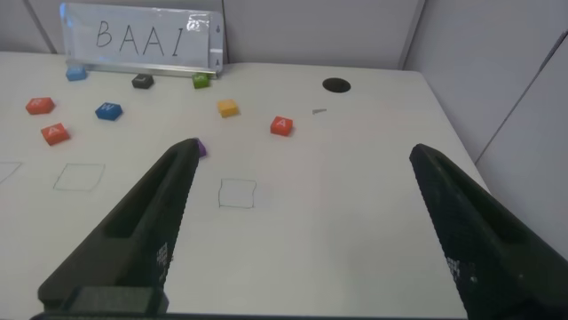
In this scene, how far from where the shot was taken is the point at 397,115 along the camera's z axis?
0.536 meters

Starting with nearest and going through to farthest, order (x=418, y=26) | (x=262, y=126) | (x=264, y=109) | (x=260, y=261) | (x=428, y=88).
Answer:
(x=260, y=261) → (x=262, y=126) → (x=264, y=109) → (x=428, y=88) → (x=418, y=26)

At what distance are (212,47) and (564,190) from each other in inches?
23.60

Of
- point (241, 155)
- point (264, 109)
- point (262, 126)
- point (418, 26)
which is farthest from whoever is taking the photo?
point (418, 26)

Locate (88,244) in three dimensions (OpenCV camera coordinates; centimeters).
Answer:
(-5.0, 2.1, 7.4)

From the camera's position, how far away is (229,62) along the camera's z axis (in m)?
0.679

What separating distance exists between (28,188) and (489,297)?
1.675 feet

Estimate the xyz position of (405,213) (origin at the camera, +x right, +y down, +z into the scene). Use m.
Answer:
(0.163, 0.066, 0.379)

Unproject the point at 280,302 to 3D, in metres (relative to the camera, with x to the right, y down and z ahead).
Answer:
(-0.001, 0.143, 0.296)

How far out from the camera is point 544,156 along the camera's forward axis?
14.00 inches

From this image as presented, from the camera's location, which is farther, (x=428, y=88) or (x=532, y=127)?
(x=428, y=88)

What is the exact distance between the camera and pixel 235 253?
0.333 meters

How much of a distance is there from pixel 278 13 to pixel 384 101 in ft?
0.941

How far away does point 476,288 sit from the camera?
0.083 meters

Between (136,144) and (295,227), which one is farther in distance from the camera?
(136,144)

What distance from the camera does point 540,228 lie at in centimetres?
35.7

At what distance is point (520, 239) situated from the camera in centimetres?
7.9

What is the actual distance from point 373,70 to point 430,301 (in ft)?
1.659

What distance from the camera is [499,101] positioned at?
16.86 inches

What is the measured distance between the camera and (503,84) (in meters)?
0.421

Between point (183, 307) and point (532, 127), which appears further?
point (532, 127)

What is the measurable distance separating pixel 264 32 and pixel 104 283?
0.644 m

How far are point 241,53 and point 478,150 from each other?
0.514 meters
